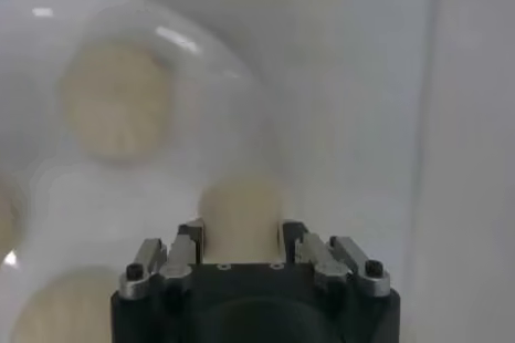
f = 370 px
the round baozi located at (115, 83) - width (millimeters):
79
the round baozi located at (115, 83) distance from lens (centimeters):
27
